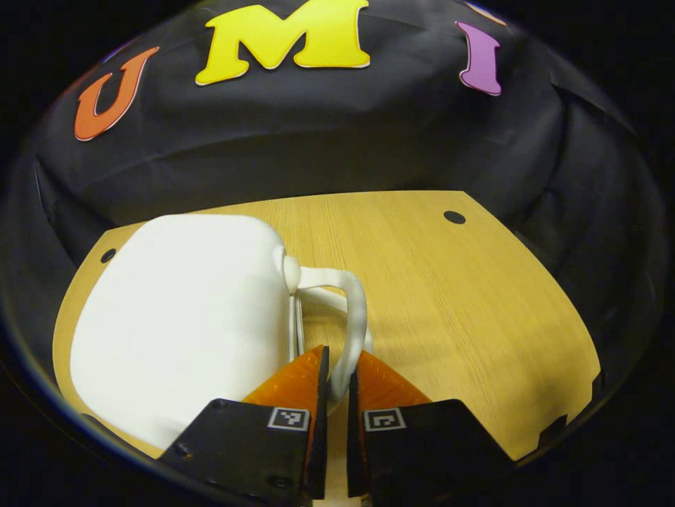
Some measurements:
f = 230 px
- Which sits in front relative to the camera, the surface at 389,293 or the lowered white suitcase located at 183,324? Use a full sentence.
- Between the surface at 389,293 and the lowered white suitcase located at 183,324, the one that comes first in depth is the lowered white suitcase located at 183,324.
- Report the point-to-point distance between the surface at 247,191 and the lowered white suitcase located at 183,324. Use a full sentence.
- The actual distance between the surface at 247,191 and the lowered white suitcase located at 183,324 is close to 412 millimetres.
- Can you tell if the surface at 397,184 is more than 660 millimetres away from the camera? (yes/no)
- no
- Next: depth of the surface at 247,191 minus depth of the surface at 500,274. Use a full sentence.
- Depth-wise, the surface at 247,191 exceeds the surface at 500,274 by 156 millimetres.
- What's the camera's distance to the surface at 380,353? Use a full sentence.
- The range from the camera to the surface at 380,353 is 216 millimetres.
